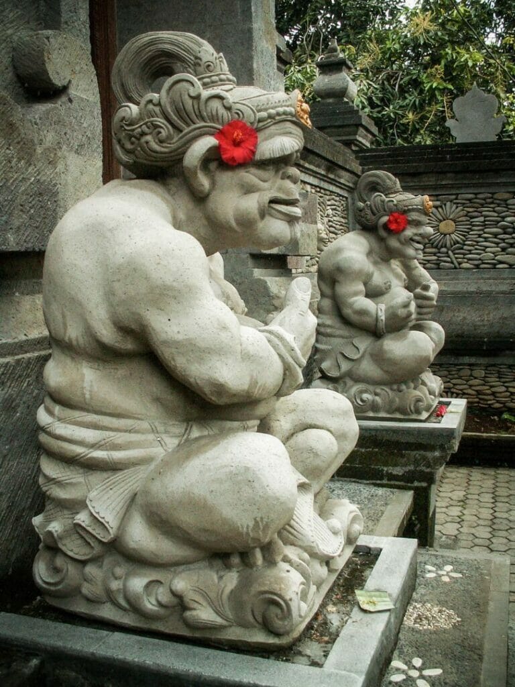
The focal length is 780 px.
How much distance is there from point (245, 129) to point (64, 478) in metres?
1.14

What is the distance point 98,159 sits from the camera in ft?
10.2

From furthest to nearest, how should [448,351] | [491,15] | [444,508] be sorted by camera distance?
1. [491,15]
2. [448,351]
3. [444,508]

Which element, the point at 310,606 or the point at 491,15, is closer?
the point at 310,606

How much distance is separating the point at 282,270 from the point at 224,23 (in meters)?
1.85

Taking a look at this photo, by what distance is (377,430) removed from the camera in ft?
16.7

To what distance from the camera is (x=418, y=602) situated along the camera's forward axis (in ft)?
9.96

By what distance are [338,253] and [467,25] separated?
11228mm

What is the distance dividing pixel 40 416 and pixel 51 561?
0.44 meters

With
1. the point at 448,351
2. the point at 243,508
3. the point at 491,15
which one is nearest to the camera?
the point at 243,508

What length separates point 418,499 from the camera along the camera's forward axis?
16.1ft

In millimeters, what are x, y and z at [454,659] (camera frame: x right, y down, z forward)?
(653, 1044, 2564)

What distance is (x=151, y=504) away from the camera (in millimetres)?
2115

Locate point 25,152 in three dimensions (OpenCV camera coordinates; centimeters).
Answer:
(-82, -67, 272)

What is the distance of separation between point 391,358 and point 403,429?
0.47m

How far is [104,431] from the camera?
2.22 m

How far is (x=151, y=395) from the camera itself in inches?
88.3

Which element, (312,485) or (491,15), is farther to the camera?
(491,15)

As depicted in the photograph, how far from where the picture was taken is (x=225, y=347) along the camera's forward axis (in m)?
2.06

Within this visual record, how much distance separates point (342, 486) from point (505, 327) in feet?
16.9

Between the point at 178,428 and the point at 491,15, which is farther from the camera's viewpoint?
the point at 491,15

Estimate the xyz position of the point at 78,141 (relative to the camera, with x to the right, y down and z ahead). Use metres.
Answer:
(-0.68, -0.77, 2.96)

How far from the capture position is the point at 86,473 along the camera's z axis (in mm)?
2258
